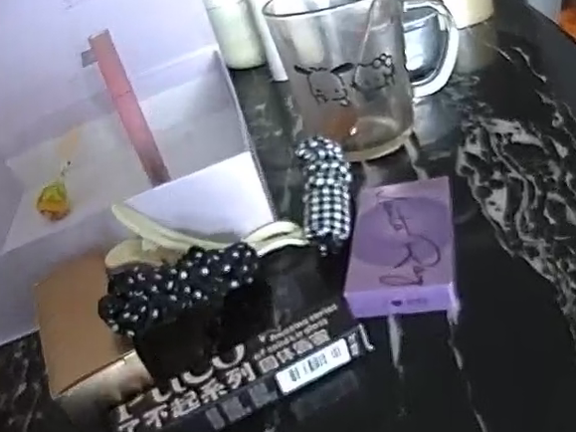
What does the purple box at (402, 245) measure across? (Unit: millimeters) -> about 50 mm
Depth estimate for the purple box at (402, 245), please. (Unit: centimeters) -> about 29.7 cm
